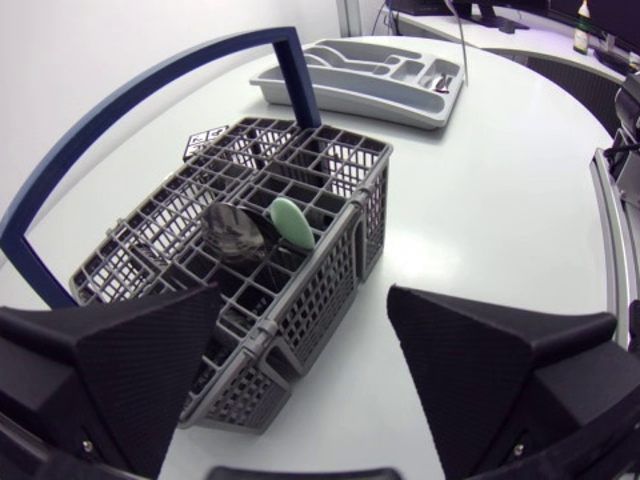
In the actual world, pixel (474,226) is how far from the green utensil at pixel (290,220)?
0.237 m.
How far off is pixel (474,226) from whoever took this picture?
0.298 m.
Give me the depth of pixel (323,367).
0.231 m.
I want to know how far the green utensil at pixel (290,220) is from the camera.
0.146 m.
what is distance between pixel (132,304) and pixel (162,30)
0.758 m.
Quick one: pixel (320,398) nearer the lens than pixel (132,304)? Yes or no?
No.
